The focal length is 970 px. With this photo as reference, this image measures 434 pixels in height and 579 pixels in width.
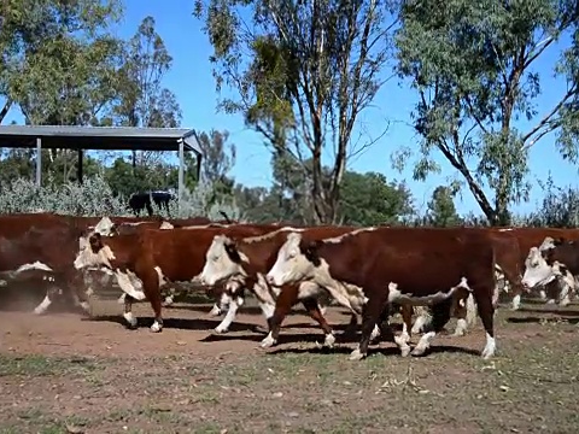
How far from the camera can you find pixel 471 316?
14.9m

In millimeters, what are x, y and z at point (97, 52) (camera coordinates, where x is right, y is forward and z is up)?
(-5698, 28596, 4877)

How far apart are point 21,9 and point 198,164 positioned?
960 centimetres

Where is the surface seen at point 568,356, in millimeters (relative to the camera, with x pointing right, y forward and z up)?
(3626, 12621, -1809)

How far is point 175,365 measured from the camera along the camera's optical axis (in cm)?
1125

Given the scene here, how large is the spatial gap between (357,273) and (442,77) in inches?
686

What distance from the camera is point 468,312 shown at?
48.9 ft

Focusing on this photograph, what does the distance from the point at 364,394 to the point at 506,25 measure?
20.4m

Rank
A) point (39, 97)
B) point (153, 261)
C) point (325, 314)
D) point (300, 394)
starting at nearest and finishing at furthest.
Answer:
point (300, 394) < point (153, 261) < point (325, 314) < point (39, 97)

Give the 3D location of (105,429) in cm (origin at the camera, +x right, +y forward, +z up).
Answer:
(-153, 801, -177)

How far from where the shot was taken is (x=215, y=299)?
18.8 meters

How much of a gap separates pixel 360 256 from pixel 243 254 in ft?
8.39

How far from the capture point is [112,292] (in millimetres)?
22134

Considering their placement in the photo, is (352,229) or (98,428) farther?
(352,229)

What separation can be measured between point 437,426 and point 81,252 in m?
8.98

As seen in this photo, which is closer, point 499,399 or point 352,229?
point 499,399

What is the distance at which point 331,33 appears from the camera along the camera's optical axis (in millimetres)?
30271

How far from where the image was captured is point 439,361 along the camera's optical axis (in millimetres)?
11776

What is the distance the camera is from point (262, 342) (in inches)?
520

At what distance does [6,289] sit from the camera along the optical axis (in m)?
19.1

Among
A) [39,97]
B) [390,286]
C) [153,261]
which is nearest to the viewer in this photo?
[390,286]

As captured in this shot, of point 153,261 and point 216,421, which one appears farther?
point 153,261

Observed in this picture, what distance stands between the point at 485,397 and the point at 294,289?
3.94 m
